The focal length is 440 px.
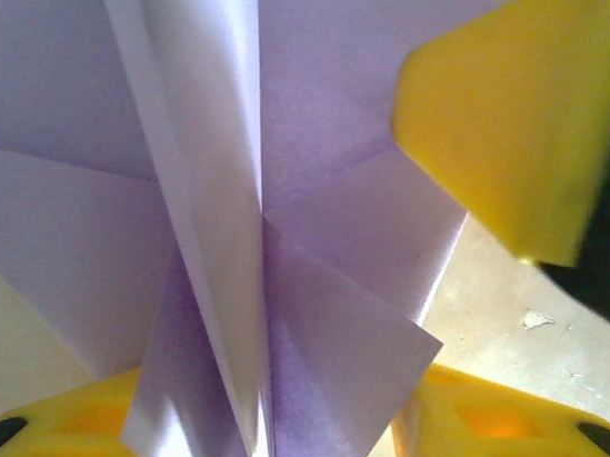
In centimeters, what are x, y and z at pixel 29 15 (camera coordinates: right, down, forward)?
(-4.6, -3.5, 7.0)

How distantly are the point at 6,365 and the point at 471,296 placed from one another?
107mm

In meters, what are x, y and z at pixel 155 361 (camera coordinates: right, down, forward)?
(-0.023, 0.020, 0.066)

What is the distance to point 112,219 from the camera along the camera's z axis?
0.081m

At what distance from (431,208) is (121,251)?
62 mm

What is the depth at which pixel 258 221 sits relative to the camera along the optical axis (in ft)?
0.269

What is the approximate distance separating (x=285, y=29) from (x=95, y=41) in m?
0.034

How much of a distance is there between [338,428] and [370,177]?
49 millimetres

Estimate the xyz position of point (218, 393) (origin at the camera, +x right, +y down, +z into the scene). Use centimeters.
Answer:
(-1.6, 3.0, 8.1)

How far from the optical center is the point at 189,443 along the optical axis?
75mm

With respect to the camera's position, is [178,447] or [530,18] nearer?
[530,18]

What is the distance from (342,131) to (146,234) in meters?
0.044

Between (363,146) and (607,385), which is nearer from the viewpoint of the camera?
(363,146)

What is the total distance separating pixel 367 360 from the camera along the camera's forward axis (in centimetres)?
7.8

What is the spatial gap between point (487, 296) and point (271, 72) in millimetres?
81

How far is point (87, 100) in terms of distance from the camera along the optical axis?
0.076 metres

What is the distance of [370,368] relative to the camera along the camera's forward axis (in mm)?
78

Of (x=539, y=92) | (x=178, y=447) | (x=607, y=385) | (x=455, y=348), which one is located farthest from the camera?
(x=607, y=385)

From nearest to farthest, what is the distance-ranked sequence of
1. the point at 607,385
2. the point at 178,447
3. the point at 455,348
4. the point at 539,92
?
the point at 539,92 → the point at 178,447 → the point at 455,348 → the point at 607,385

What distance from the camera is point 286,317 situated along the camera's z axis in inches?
3.21

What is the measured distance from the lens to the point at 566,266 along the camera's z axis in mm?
47

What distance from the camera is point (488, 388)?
0.248ft

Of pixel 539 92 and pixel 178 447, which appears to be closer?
pixel 539 92
